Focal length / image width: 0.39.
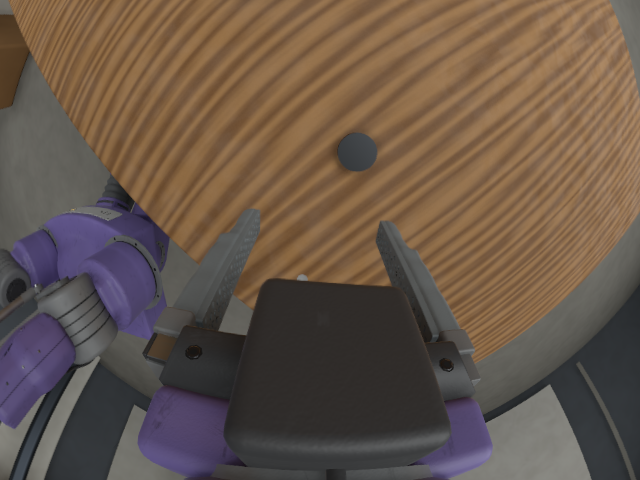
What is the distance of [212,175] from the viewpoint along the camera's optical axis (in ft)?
0.90

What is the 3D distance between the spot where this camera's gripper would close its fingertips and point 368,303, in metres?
0.12

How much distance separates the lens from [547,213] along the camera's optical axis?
0.29 metres

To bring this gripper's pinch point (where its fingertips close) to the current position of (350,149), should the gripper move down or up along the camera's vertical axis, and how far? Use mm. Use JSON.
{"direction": "up", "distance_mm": 88}

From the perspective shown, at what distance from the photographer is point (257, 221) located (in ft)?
0.51

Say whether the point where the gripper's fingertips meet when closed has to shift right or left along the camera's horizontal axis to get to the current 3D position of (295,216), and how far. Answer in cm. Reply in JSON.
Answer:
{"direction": "left", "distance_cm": 3.0}

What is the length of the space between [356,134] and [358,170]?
41 mm

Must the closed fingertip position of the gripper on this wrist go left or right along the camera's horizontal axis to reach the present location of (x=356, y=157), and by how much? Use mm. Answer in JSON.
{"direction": "right", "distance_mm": 41}

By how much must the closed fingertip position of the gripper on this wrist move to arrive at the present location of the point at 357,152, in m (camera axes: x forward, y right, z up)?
(0.090, 0.041, 0.086)

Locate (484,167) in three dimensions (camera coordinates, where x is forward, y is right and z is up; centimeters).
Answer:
(26.6, 21.5, 9.5)

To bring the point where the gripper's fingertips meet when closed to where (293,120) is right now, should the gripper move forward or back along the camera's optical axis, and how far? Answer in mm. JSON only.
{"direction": "forward", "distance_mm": 78}

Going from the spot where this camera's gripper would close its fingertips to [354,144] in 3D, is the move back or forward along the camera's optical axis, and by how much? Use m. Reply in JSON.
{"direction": "forward", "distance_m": 0.085}

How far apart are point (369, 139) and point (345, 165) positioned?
40mm

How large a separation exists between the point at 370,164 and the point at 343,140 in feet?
0.13

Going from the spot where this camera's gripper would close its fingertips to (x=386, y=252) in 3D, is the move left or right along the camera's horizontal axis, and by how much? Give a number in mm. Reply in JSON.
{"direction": "right", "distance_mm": 40}

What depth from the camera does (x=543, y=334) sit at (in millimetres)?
1851

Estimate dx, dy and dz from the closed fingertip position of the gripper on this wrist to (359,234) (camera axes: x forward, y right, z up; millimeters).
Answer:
(146, 51, -3)

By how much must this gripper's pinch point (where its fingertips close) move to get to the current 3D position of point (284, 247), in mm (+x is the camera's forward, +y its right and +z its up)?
(155, -46, -20)

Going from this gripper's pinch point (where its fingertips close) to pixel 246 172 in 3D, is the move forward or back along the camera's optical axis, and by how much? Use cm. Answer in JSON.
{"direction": "forward", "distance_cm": 10.6}

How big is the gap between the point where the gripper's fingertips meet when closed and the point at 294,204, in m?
0.13
